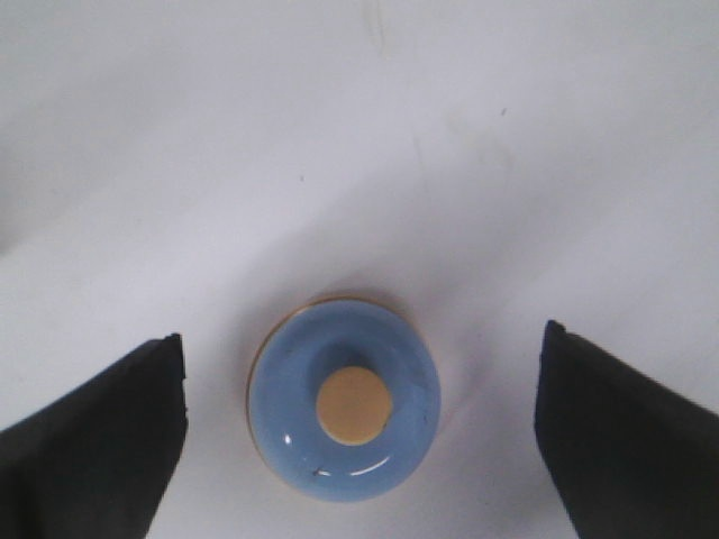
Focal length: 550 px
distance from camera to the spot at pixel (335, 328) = 166mm
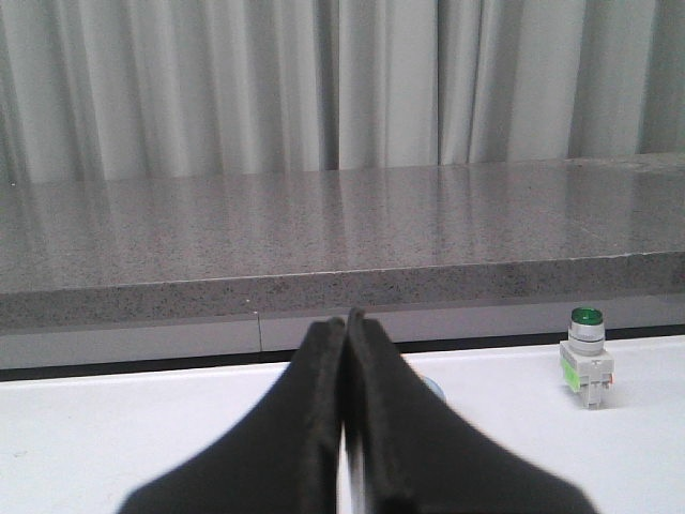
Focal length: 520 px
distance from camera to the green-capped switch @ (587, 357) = 435mm
